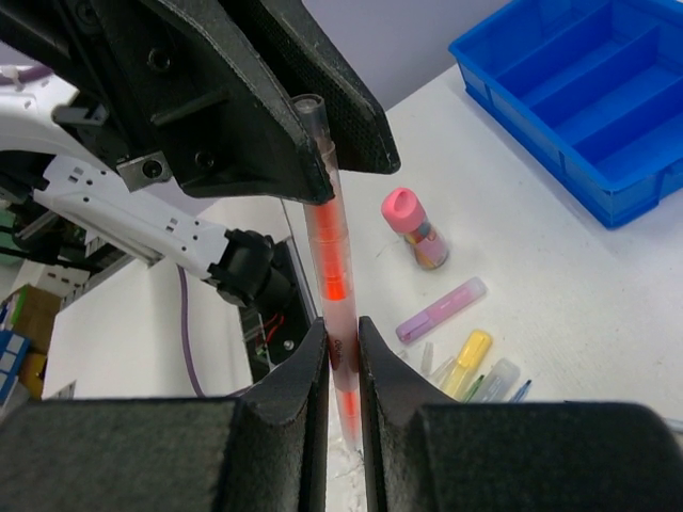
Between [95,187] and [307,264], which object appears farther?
[307,264]

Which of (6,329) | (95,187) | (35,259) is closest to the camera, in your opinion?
(95,187)

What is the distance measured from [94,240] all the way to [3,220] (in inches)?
39.89

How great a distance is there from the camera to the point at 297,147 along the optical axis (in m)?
0.090

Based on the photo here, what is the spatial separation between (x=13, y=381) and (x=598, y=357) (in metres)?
2.540

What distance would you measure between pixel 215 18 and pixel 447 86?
26.33 inches

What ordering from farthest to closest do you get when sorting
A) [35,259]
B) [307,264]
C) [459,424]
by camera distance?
[35,259] → [307,264] → [459,424]

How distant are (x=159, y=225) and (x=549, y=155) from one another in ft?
1.517

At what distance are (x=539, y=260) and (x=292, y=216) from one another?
15.78 inches

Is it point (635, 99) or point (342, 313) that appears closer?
point (342, 313)

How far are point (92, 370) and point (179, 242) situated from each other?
468mm

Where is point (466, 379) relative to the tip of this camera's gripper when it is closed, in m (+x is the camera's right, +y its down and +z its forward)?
(0.126, 0.107, 0.298)

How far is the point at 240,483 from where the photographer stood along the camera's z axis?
33 millimetres

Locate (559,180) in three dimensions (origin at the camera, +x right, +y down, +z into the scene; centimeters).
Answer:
(25.4, -9.9, 50.6)

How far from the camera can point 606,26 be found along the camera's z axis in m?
0.550

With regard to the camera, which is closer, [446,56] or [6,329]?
[446,56]

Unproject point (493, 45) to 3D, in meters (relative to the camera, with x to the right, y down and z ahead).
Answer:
(0.210, -0.318, 0.609)

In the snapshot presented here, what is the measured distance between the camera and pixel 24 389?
2.050m

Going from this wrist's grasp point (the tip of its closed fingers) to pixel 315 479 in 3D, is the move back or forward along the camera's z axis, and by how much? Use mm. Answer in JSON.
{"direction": "back", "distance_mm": 93}

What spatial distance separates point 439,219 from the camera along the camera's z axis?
0.572 m

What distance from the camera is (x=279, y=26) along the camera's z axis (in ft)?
0.304

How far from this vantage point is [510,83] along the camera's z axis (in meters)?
0.571

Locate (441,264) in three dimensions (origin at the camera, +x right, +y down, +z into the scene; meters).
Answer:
(0.116, 0.002, 0.536)

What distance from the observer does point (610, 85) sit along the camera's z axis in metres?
0.519

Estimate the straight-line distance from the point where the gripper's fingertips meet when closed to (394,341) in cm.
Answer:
38.1

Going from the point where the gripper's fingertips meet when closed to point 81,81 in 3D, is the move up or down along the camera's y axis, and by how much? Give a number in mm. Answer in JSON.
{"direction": "up", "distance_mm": 73}

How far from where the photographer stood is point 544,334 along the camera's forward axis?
43.9 cm
